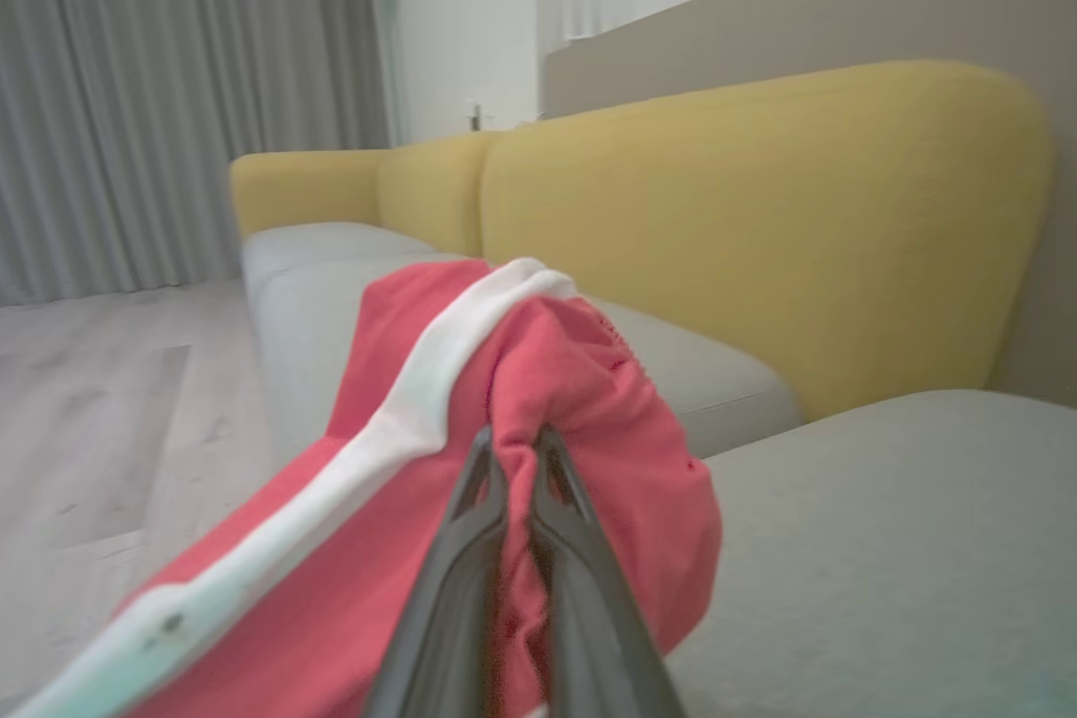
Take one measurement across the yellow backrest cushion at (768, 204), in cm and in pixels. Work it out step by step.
True size ≈ 41.9 cm
Edge pixels: (750, 84), (798, 397)
Apparent size = √((798 - 750)² + (397 - 84)²) = 317 px
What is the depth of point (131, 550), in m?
0.852
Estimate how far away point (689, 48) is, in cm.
102.2
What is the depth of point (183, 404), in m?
1.400
